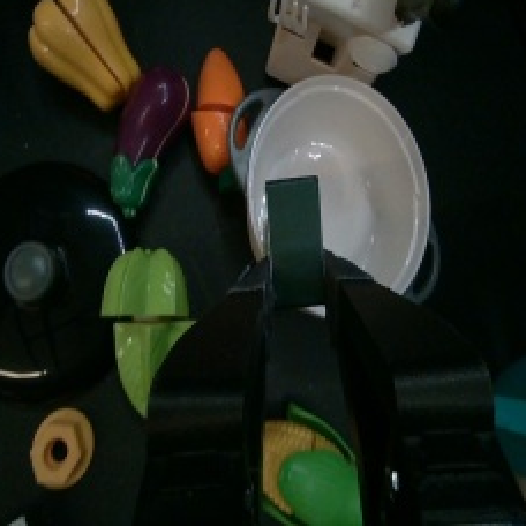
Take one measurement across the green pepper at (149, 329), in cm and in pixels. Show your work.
Real size ≈ 4.3 cm
Edge pixels: (114, 340), (189, 318)
Size in pixels = sqrt((189 - 114)^2 + (340 - 318)^2) = 78 px
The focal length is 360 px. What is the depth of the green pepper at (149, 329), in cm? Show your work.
Depth = focal length * real size / size in pixels = 360 * 4.3 / 78 = 19.8 cm
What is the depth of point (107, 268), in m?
0.224
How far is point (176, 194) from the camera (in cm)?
25.1
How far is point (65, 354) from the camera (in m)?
0.212
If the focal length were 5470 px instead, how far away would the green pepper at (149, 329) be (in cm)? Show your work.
Depth = focal length * real size / size in pixels = 5470 * 4.3 / 78 = 301.6 cm
